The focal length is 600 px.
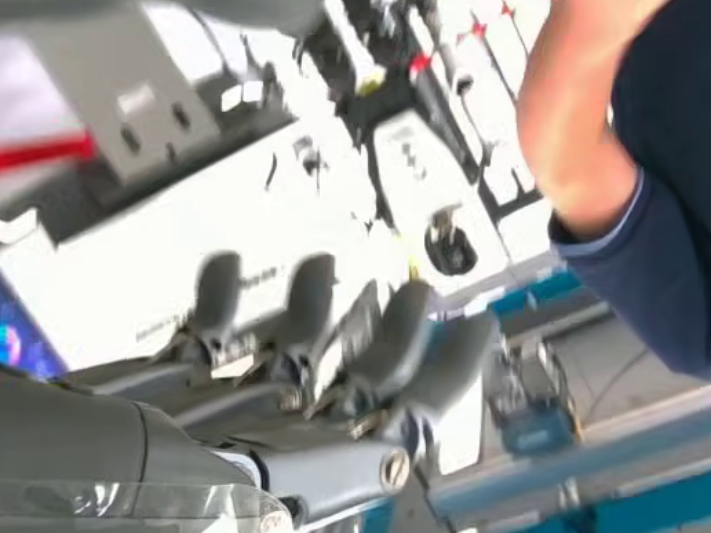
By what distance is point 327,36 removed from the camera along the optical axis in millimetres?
1822

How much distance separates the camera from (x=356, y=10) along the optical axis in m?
1.807

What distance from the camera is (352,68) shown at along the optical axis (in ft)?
5.912

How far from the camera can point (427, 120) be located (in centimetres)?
175.3

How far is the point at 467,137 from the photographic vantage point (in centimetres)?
183.2

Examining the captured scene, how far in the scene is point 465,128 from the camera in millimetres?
1828

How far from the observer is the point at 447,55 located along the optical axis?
1.824 metres

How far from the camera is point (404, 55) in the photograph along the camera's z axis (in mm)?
1778
